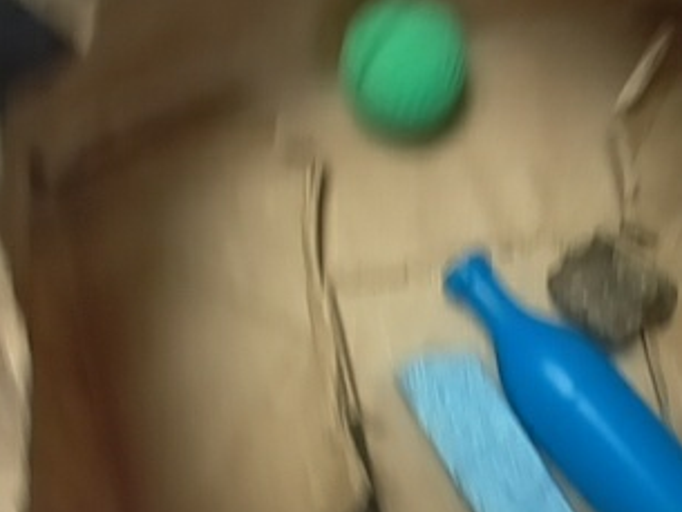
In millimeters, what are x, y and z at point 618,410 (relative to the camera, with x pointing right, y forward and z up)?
(80, 206, -44)

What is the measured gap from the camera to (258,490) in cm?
23.8

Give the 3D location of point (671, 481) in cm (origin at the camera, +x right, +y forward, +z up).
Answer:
(9.4, 19.5, -6.3)

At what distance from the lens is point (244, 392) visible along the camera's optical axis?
0.246m

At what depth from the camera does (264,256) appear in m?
0.255

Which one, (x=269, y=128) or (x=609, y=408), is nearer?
(x=609, y=408)

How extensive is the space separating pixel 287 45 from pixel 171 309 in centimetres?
9.7

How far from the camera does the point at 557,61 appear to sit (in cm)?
26.0

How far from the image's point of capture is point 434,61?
0.232 m

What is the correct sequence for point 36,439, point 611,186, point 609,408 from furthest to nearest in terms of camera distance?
1. point 611,186
2. point 609,408
3. point 36,439

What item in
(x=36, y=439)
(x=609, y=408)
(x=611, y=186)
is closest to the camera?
(x=36, y=439)

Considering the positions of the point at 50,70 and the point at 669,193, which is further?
the point at 669,193

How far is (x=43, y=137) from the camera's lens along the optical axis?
0.808ft

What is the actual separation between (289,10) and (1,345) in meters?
0.145

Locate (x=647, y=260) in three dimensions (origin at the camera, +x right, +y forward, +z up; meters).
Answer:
(0.102, 0.240, 0.000)

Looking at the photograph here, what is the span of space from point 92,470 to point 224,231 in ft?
0.291

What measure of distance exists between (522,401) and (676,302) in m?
0.062

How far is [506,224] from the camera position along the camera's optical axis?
0.250 meters

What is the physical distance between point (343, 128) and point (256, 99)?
31 mm

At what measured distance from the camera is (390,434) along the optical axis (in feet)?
0.781

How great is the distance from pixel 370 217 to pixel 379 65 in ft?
0.166

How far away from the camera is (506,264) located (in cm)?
24.6

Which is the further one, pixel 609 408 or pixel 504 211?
pixel 504 211
